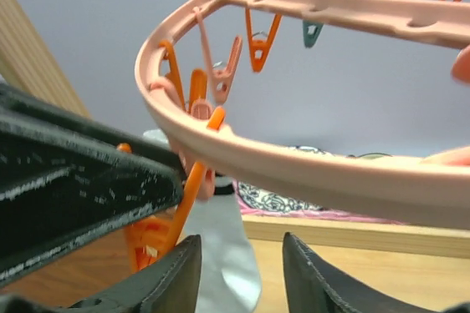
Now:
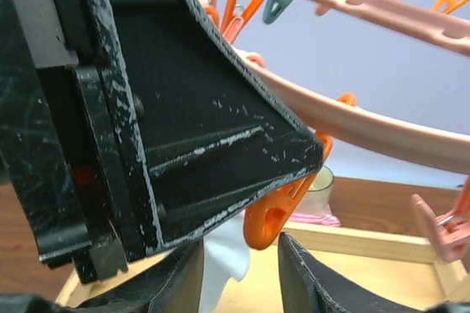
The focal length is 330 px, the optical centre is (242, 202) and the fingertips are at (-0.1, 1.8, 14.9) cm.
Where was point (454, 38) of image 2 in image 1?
[421, 27]
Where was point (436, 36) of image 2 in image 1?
[397, 28]
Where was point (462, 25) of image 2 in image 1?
[433, 7]
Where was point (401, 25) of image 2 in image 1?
[363, 23]
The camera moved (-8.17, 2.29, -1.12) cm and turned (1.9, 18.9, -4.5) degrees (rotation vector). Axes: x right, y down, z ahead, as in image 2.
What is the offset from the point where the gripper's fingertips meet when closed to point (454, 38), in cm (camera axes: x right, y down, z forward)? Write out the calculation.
In image 1: (421, 27)
Lens distortion: small
With the camera's turn undone = (421, 27) rotated by (-1.9, -18.9, 4.5) degrees = (307, 68)
Shift in x = 307 - 454 = -147 px
Pixels from centre = 307 - 242 = 65 px
Depth = (focal length * move right - pixels from centre * move ahead) / shift = (330 * (-8.17) - 65 * (-1.12)) / (-147) = (-2696.1 - (-72.8)) / (-147) = -2623.3 / (-147) = 17.8 cm
Right of the camera ≈ 11.6 cm
Down from the camera ≈ -8.9 cm
From the fingertips = (right, down, depth) - fingertips = (11.6, -8.9, 17.8) - (-0.1, 1.8, 14.9) = (11.7, -10.7, 2.9) cm
If I closed now, would that point be between the fingertips? no
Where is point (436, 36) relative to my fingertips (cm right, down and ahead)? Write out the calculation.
In image 1: (397, 28)
Lens distortion: small
With the camera's turn undone = (397, 28) rotated by (-1.9, -18.9, 4.5) degrees = (288, 65)
Shift in x = 288 - 436 = -148 px
Pixels from centre = 288 - 242 = 46 px
Depth = (focal length * move right - pixels from centre * move ahead) / shift = (330 * (-8.17) - 46 * (-1.12)) / (-148) = (-2696.1 - (-51.52)) / (-148) = -2644.58 / (-148) = 17.9 cm
Right of the camera ≈ 10.7 cm
Down from the camera ≈ -9.2 cm
From the fingertips = (right, down, depth) - fingertips = (10.7, -9.2, 17.9) - (-0.1, 1.8, 14.9) = (10.8, -11.0, 3.0) cm
If I closed now, would that point be between the fingertips? no
